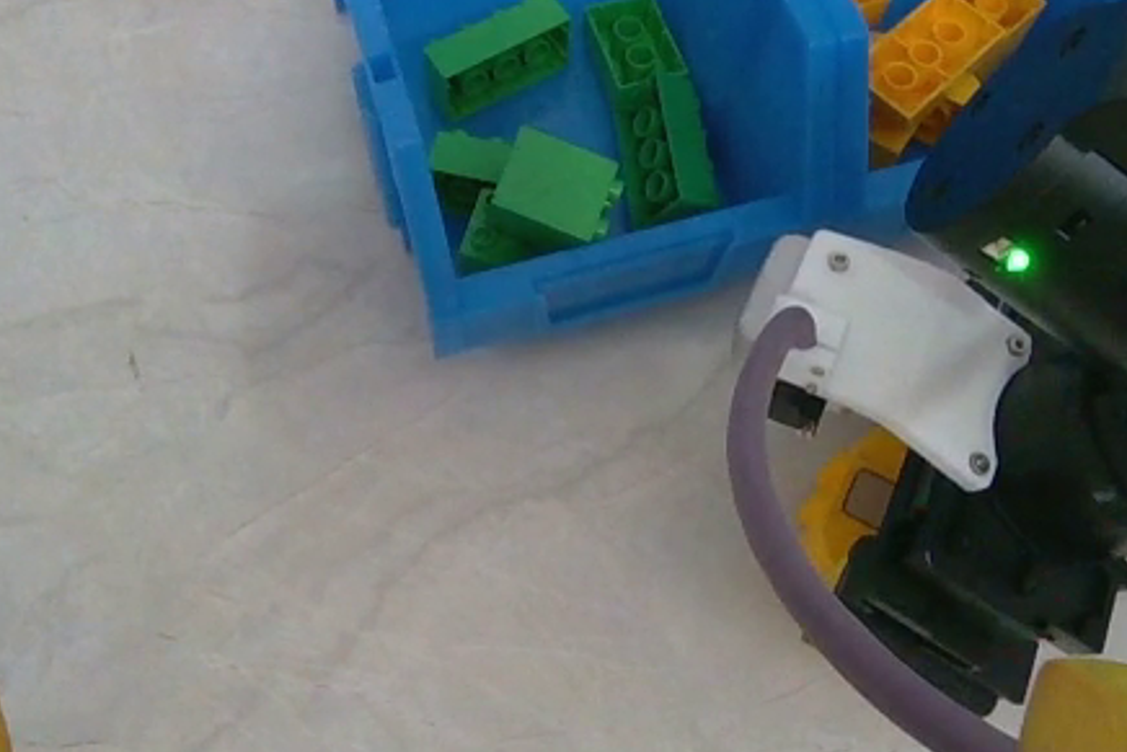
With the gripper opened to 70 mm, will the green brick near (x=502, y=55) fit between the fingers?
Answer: yes
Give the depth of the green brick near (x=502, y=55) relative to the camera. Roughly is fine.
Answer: 0.44 m
